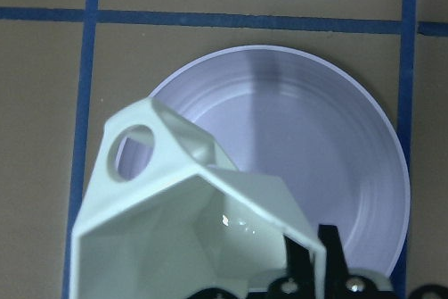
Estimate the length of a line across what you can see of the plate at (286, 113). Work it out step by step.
Physical size ≈ 16.7 cm
Opposite edges: (212, 53), (407, 220)
Apparent size = sqrt((407 - 212)^2 + (220 - 53)^2) = 257 px
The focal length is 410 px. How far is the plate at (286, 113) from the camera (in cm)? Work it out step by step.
Depth = focal length * physical size / apparent size = 410 * 16.7 / 257 = 26.6 cm
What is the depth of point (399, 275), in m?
0.286
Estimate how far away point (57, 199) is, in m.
0.308
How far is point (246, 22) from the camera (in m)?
0.303
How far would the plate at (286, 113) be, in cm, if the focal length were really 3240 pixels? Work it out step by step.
Depth = focal length * physical size / apparent size = 3240 * 16.7 / 257 = 210.5 cm
